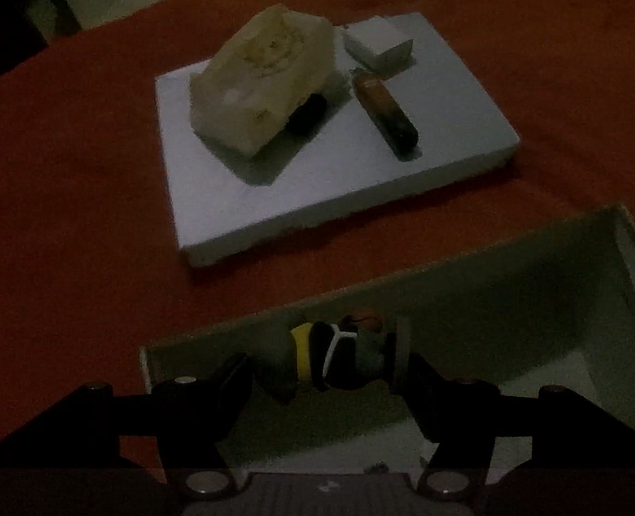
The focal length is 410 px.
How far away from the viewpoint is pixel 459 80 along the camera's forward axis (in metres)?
0.401

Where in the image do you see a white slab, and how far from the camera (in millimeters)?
(332, 171), 368 millimeters

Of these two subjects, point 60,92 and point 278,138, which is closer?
point 278,138

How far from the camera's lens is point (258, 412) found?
322 mm

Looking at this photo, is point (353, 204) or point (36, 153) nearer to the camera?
point (353, 204)

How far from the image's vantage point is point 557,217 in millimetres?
371

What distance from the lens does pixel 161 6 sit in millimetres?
544

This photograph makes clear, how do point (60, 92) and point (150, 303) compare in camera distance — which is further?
point (60, 92)

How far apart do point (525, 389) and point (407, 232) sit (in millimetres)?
181

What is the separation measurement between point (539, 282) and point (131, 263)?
39.7cm

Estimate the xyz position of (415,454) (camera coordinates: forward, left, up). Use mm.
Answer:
(302, -80, -162)

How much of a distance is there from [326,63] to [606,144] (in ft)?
1.156

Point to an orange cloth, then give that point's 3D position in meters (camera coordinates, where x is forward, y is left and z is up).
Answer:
(31, 226), at (0.411, 0.349, 0.040)

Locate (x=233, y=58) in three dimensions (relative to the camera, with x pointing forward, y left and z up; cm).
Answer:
(31.9, 7.3, 17.2)

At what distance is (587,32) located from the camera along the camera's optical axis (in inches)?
18.68

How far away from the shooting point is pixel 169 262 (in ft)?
1.250

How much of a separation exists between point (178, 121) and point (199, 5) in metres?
0.284

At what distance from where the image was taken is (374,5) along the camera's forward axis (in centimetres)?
50.4

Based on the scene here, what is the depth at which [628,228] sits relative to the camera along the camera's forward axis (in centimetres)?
22.9
